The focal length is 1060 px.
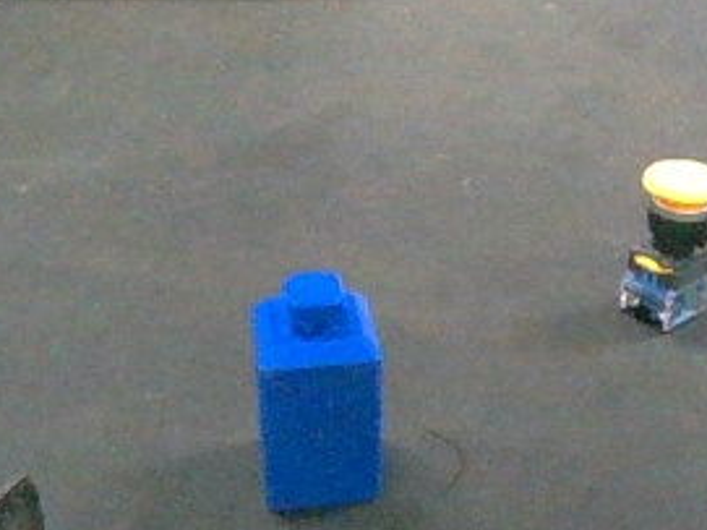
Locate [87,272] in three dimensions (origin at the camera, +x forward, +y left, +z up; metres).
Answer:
(0.585, 0.146, -0.005)

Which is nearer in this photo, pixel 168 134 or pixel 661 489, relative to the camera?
pixel 661 489

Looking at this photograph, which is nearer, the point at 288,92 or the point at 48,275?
the point at 48,275

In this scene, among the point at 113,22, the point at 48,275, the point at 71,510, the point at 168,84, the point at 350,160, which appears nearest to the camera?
the point at 71,510

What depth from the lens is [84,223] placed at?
0.640 meters

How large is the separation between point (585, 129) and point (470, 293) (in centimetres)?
27.1

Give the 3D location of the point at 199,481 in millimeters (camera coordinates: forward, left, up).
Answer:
(429, 63, -89)

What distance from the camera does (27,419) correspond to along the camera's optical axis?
1.535 feet

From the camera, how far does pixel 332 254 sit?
599 millimetres

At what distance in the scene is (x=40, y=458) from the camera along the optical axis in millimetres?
443

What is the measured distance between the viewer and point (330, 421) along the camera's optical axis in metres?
0.394

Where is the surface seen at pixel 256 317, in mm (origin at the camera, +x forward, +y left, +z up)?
(407, 37, -20)

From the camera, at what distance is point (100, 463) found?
1.444ft

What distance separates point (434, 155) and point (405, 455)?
0.329 metres

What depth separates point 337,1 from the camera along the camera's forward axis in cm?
106.7

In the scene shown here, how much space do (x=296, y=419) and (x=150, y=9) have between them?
2.430 feet

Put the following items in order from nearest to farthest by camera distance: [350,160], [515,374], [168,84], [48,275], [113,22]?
[515,374] → [48,275] → [350,160] → [168,84] → [113,22]

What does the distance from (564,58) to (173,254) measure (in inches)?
18.21

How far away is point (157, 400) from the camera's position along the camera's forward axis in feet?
1.570

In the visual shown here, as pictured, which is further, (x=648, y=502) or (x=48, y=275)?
(x=48, y=275)

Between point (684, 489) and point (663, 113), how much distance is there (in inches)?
17.59

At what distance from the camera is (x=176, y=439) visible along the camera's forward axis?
0.453m

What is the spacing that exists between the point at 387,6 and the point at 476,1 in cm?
9.1
